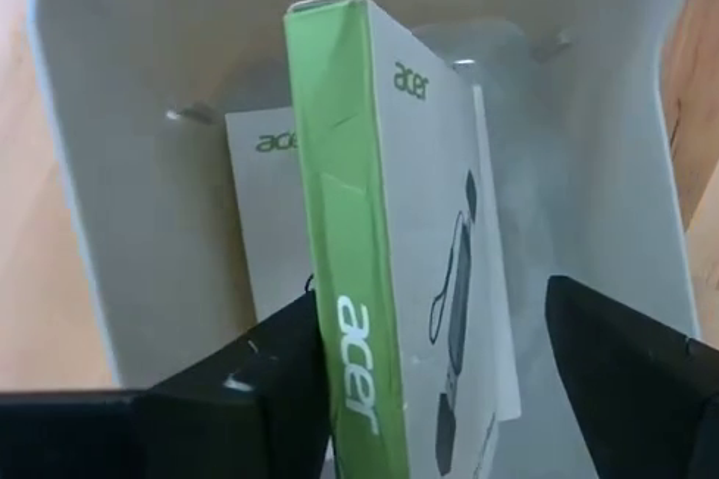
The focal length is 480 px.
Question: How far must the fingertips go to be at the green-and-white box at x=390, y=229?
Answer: 1.8 in, roughly.

